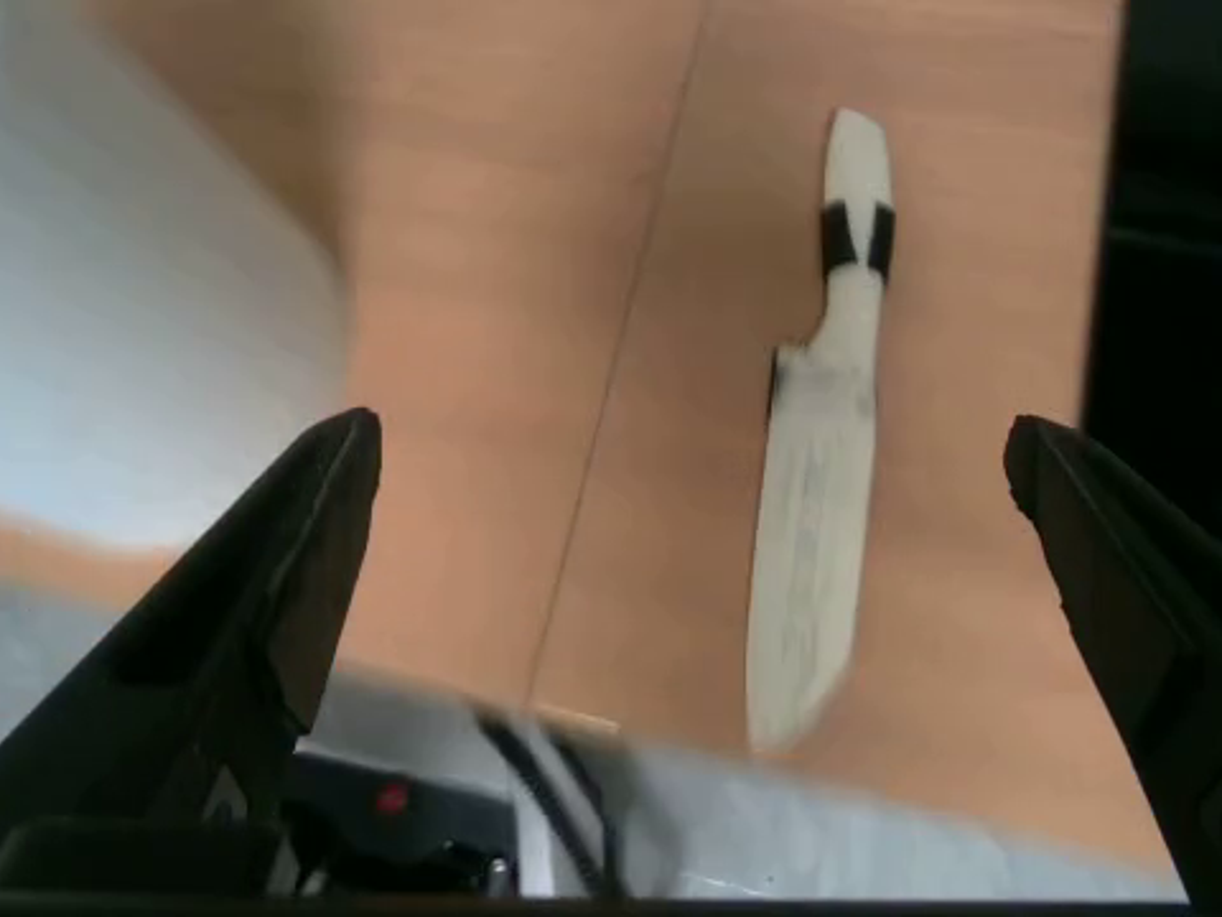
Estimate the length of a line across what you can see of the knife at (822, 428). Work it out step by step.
Physical size ≈ 28.3 cm
Edges: (787, 745), (857, 112)
Size in the image = √((857 − 787)² + (745 − 112)²) = 637 px
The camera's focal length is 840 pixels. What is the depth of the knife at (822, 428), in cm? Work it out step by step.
Depth = focal length × physical size ÷ size in the image = 840 × 28.3 ÷ 637 = 37.3 cm
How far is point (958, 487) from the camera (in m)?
0.360
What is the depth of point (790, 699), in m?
0.339
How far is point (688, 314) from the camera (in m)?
0.386
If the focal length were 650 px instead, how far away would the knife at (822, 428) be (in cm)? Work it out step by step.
Depth = focal length × physical size ÷ size in the image = 650 × 28.3 ÷ 637 = 28.9 cm
